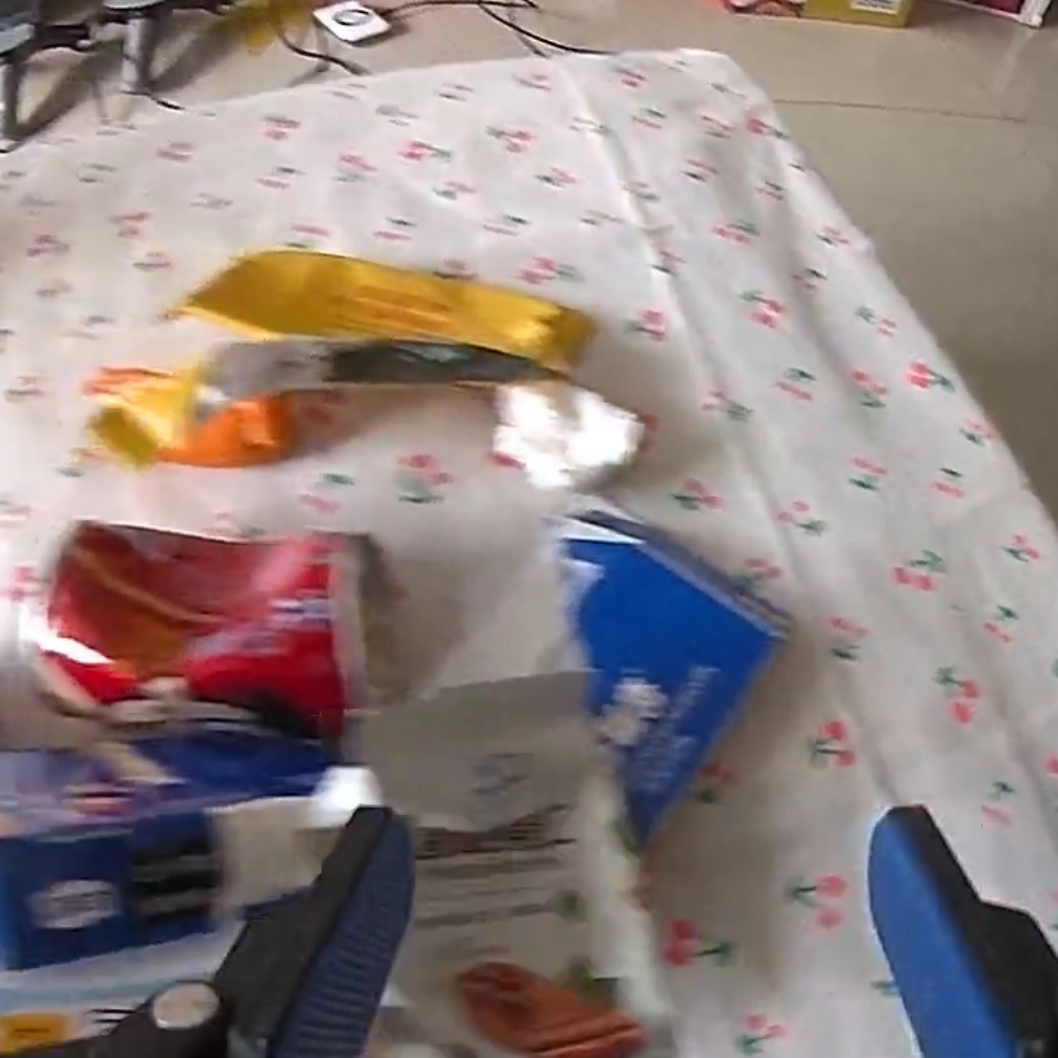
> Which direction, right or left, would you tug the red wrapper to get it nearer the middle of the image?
Right.
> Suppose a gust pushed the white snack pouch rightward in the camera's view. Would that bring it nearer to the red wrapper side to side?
No.
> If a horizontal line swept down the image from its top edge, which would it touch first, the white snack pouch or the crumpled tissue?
The crumpled tissue.
